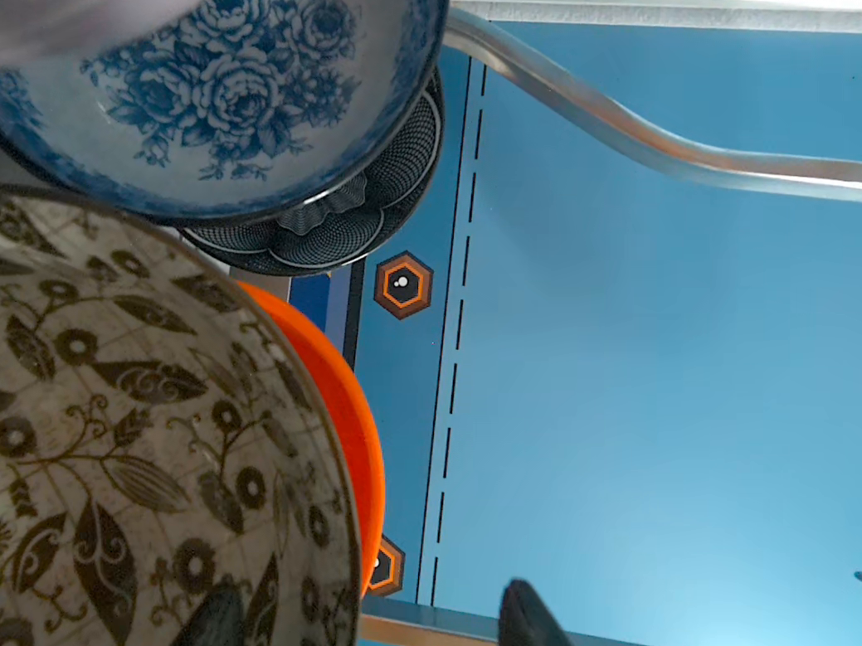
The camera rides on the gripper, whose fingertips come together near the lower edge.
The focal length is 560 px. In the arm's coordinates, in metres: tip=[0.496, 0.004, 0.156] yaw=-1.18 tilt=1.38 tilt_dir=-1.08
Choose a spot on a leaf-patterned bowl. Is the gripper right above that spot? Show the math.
Leaf-patterned bowl: at (51, 436)
Where the gripper would land: (319, 603)
Error right in the picture ≈ 0.023 m, ignoring height (the point only appears left of the landing spot because of the viewpoint)
Error up in the picture ≈ 0.007 m
Picture right, in the arm's axes = (cos(yaw), sin(yaw)) = (cos(-1.18), sin(-1.18)) = (0.381, -0.925)
Picture up, in the arm's axes = (-sin(yaw), cos(yaw)) = (0.925, 0.381)
Move = error right × picture right + error up × picture up = 0.023 × (0.381, -0.925) + 0.007 × (0.925, 0.381) = (0.015, -0.019) m
Target = tip + move = (0.496, 0.004) + (0.015, -0.019) = (0.511, -0.015) m
Distance to move = √(0.015² + (-0.019)²) = 0.024 m
Lined up (within 0.02 m)? 0.024 ≥ 0.02, so no
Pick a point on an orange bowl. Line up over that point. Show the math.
Orange bowl: at (344, 391)
Where the gripper would land: (319, 603)
Error right in the picture ≈ 0.061 m
Error up in the picture ≈ 0.004 m
Picture right, in the arm's axes = (cos(yaw), sin(yaw)) = (cos(-1.18), sin(-1.18)) = (0.381, -0.925)
Picture up, in the arm's axes = (-sin(yaw), cos(yaw)) = (0.925, 0.381)
Move = error right × picture right + error up × picture up = 0.061 × (0.381, -0.925) + 0.004 × (0.925, 0.381) = (0.027, -0.055) m
Target = tip + move = (0.496, 0.004) + (0.027, -0.055) = (0.523, -0.051) m
Distance to move = √(0.027² + (-0.055)²) = 0.061 m
Lined up before moving (within 0.02 m)? 0.061 ≥ 0.02, so no
